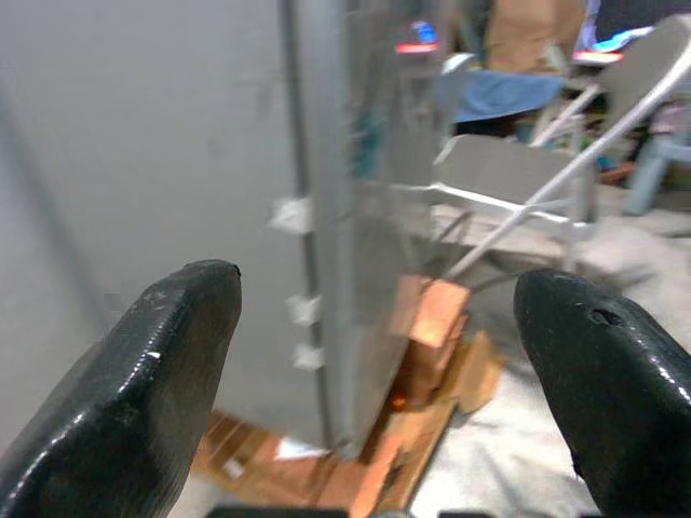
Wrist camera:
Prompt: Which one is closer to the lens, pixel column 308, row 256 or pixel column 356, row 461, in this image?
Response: pixel column 308, row 256

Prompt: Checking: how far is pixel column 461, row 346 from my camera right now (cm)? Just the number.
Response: 106.3

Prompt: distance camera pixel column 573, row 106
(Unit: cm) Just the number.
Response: 107.7

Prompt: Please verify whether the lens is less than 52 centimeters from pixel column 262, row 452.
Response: no

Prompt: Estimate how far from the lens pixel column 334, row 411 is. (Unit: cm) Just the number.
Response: 59.2

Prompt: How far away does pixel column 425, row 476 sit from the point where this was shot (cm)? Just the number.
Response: 84.1

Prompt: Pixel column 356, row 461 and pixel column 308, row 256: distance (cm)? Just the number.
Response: 52.0

